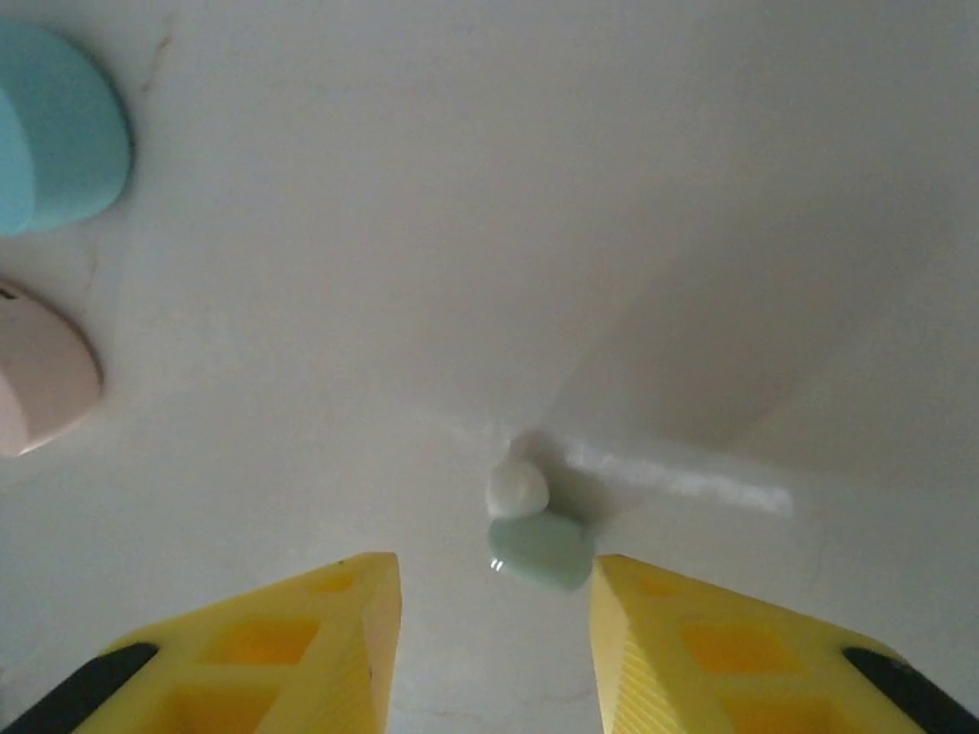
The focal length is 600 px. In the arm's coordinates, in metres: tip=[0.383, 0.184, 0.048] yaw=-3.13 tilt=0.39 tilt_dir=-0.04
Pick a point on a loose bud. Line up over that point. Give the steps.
Loose bud: at (537, 548)
Where the gripper would land: (554, 475)
Error right in the image ≈ 0.000 m
Error up in the image ≈ -0.011 m
Image right, in the arm's axes = (cos(yaw), sin(yaw)) = (cos(-3.13), sin(-3.13)) = (-1.000, -0.012)
Image up, in the arm's axes = (-sin(yaw), cos(yaw)) = (0.012, -1.000)
Move = error right · image right + error up · image up = 0.000 · (-1.000, -0.012) + (-0.011) · (0.012, -1.000) = (0.000, 0.011) m
Target = tip + move = (0.383, 0.184) + (0.000, 0.011) = (0.383, 0.195) m
Length of the move = √(0.000² + 0.011²) = 0.011 m
Lined up before moving (within 0.02 m)? 0.011 < 0.02, so yes
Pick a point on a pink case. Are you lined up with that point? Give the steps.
Pink case: at (37, 383)
Where the gripper would land: (554, 475)
Error right in the image ≈ -0.133 m
Error up in the image ≈ 0.002 m
Image right, in the arm's axes = (cos(yaw), sin(yaw)) = (cos(-3.13), sin(-3.13)) = (-1.000, -0.012)
Image up, in the arm's axes = (-sin(yaw), cos(yaw)) = (0.012, -1.000)
Move = error right · image right + error up · image up = -0.133 · (-1.000, -0.012) + 0.002 · (0.012, -1.000) = (0.133, 0.000) m
Target = tip + move = (0.383, 0.184) + (0.133, 0.000) = (0.516, 0.184) m
Length of the move = √(0.133² + 0.000²) = 0.133 m
Lined up (within 0.02 m)? 0.133 ≥ 0.02, so no
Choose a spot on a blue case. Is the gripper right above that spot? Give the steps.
Blue case: at (52, 132)
Where the gripper would land: (554, 475)
Error right in the image ≈ -0.094 m
Error up in the image ≈ 0.063 m
Image right, in the arm's axes = (cos(yaw), sin(yaw)) = (cos(-3.13), sin(-3.13)) = (-1.000, -0.012)
Image up, in the arm's axes = (-sin(yaw), cos(yaw)) = (0.012, -1.000)
Move = error right · image right + error up · image up = -0.094 · (-1.000, -0.012) + 0.063 · (0.012, -1.000) = (0.095, -0.062) m
Target = tip + move = (0.383, 0.184) + (0.095, -0.062) = (0.478, 0.122) m
Length of the move = √(0.095² + (-0.062)²) = 0.113 m
Lined up (within 0.02 m)? 0.113 ≥ 0.02, so no
